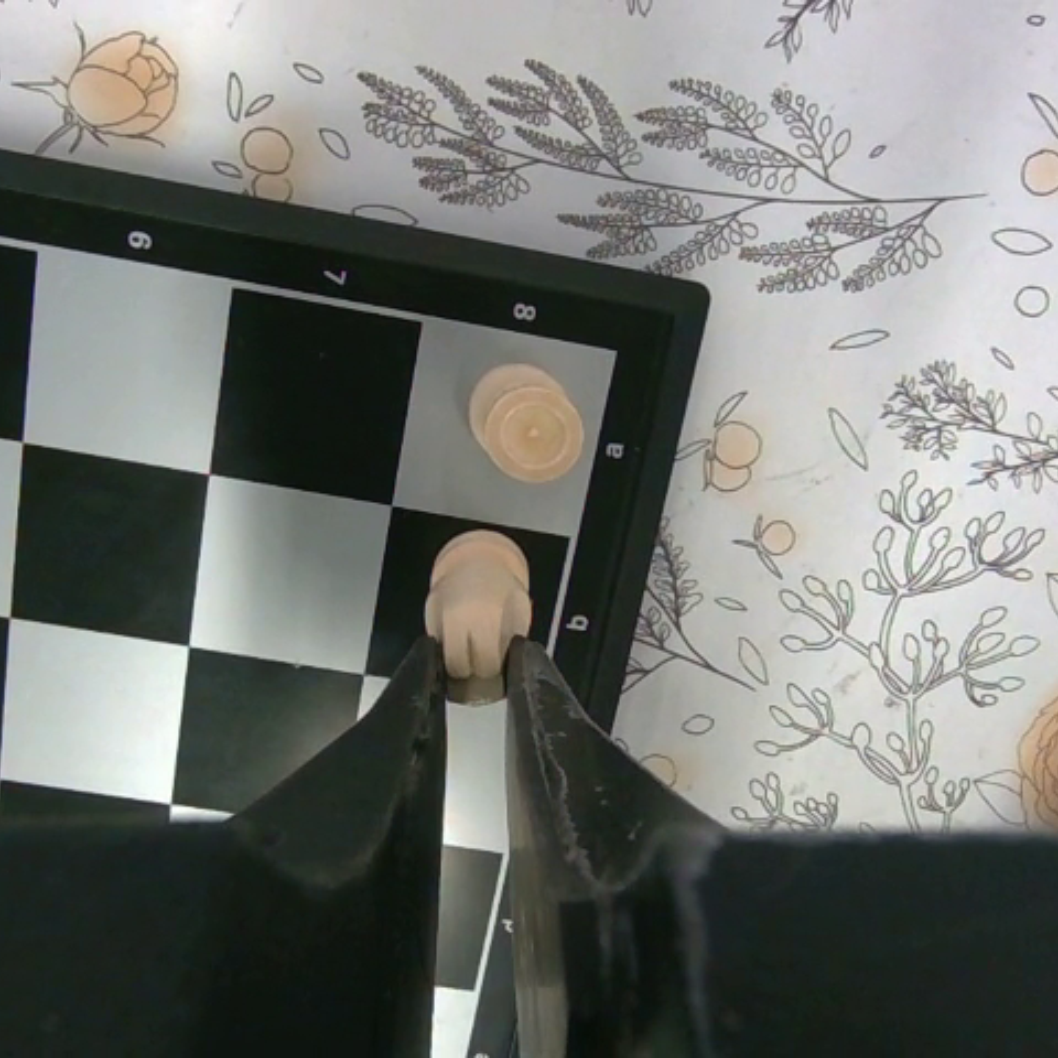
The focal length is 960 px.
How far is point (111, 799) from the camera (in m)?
0.176
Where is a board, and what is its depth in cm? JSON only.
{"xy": [18, 472], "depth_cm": 16.1}
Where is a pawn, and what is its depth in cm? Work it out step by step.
Location: (479, 611)
Opposite edges: (426, 607), (530, 607)
Size in pixels = 530 - 426 = 104 px
True size ≈ 1.7 cm
Depth = focal length * true size / size in pixels = 960 * 1.7 / 104 = 15.7 cm
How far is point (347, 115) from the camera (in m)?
0.165
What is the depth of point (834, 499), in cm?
18.5
